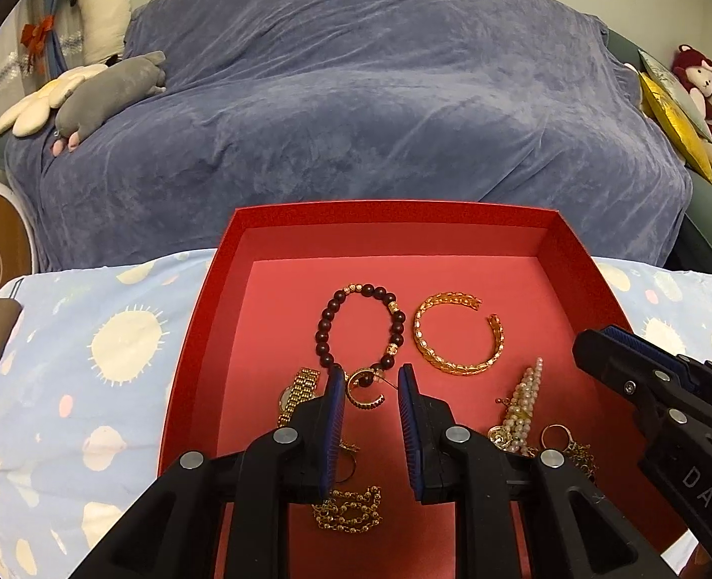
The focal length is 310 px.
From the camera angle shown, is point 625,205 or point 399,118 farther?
point 625,205

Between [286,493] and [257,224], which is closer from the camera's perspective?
[286,493]

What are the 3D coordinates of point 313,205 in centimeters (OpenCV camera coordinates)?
(-2.8, -5.5, 19.9)

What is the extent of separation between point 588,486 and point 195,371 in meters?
0.160

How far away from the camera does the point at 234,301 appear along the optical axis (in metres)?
0.191

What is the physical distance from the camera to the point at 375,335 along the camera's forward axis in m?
0.188

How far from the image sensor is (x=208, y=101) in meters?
0.595

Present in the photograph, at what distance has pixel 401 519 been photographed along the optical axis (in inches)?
4.66

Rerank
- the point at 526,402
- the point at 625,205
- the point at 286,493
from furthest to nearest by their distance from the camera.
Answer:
1. the point at 625,205
2. the point at 526,402
3. the point at 286,493

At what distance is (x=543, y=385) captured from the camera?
16.0 cm

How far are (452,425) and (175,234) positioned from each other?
2.535 feet

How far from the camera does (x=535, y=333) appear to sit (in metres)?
0.185

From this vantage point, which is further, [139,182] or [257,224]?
[139,182]

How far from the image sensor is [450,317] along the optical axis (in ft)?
0.642

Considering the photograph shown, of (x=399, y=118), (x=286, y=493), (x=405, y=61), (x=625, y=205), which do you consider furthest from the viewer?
(x=405, y=61)

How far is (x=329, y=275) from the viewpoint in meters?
0.219

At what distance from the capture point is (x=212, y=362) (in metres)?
0.154

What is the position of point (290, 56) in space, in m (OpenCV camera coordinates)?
(-0.205, -0.687, 0.718)

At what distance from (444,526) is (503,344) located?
4.44 inches

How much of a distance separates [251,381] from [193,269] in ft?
0.364

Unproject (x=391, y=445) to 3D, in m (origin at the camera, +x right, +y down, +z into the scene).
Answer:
(0.017, 0.080, 0.145)

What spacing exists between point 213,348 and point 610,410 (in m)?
0.242

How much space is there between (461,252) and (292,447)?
0.645 feet
